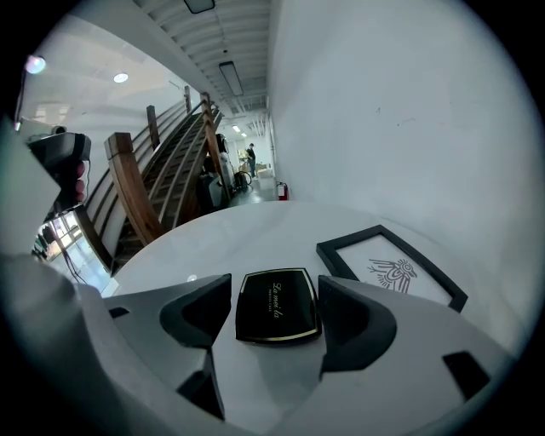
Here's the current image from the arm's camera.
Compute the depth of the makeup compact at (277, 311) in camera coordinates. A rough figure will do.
0.09 meters

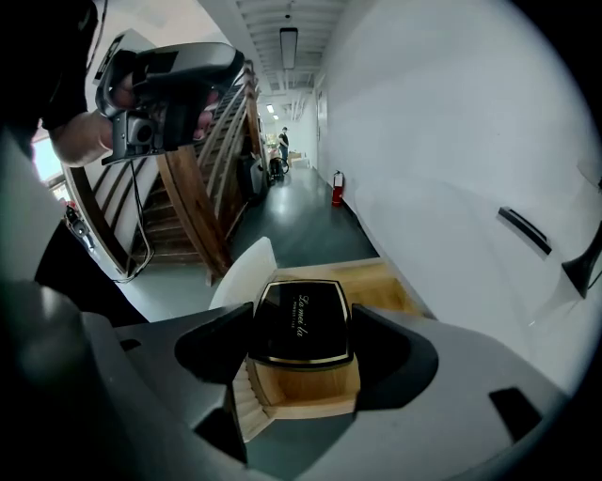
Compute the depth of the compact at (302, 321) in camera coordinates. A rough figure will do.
0.10 meters

